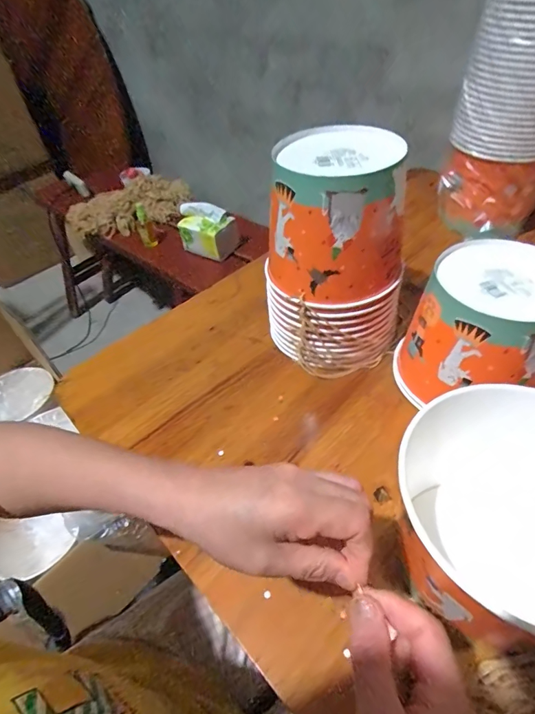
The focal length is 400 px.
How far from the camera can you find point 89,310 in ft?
5.607

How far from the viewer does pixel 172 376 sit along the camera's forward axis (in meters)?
0.515

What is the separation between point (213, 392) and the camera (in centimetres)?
49.5

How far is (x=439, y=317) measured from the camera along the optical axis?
390 mm

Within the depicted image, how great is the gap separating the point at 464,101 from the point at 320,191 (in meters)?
0.399

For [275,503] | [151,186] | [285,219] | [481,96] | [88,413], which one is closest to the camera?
[275,503]

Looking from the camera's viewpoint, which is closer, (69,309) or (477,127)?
(477,127)

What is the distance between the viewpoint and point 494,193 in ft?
2.032

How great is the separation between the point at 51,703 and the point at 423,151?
1184 mm

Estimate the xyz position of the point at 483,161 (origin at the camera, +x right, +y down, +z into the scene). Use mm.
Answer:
(324, -293, 601)

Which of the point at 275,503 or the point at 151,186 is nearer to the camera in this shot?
the point at 275,503

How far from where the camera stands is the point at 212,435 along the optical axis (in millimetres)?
453

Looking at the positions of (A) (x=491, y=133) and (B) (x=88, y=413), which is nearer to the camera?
(B) (x=88, y=413)

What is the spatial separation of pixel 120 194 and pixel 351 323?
986 millimetres

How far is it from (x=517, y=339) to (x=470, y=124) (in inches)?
15.77

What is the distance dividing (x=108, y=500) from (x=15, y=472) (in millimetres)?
80

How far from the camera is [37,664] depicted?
0.246m

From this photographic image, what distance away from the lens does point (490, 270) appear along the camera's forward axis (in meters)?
0.405

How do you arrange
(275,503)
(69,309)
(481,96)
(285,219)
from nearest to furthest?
(275,503), (285,219), (481,96), (69,309)

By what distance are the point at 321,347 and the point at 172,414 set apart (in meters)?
0.195

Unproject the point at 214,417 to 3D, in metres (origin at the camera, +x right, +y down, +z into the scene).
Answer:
(-0.062, 0.071, 0.468)

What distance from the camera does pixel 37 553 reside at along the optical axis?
2.238 feet

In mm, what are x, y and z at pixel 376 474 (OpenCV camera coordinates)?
(111, 119, 407)
